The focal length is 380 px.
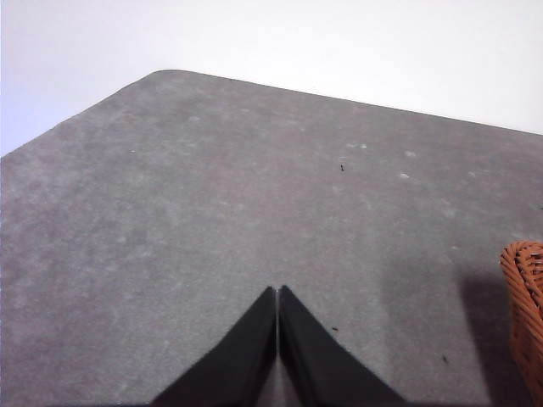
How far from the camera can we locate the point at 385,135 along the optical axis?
1.993 ft

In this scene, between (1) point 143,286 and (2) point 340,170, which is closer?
(1) point 143,286

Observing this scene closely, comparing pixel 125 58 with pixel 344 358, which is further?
pixel 125 58

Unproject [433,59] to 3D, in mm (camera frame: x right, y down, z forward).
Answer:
(264, -250, 675)

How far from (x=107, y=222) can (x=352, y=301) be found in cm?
21.7

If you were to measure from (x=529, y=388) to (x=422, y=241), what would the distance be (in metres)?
0.155

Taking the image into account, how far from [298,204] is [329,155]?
0.454 feet

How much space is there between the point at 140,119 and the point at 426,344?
444mm

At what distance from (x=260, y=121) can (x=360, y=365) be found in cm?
53.1

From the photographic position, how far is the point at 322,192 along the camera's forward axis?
0.431m

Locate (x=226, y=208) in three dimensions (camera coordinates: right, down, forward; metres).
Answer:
(-0.055, 0.005, 0.378)

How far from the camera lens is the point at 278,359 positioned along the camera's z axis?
12.4cm

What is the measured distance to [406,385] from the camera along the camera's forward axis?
0.243 meters

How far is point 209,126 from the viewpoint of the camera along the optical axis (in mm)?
539

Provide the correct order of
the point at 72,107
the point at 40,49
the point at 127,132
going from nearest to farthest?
the point at 127,132 → the point at 40,49 → the point at 72,107

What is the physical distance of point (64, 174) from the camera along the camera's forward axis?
0.388 metres

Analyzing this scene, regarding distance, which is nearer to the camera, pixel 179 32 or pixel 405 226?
pixel 405 226

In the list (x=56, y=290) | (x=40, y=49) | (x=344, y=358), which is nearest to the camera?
(x=344, y=358)

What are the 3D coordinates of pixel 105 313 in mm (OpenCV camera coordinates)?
(-117, 73, 256)

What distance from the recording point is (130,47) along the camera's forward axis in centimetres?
73.5

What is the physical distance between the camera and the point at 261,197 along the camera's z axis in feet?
1.321

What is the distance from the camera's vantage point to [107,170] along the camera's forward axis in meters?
0.406

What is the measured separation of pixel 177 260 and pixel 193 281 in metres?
0.026
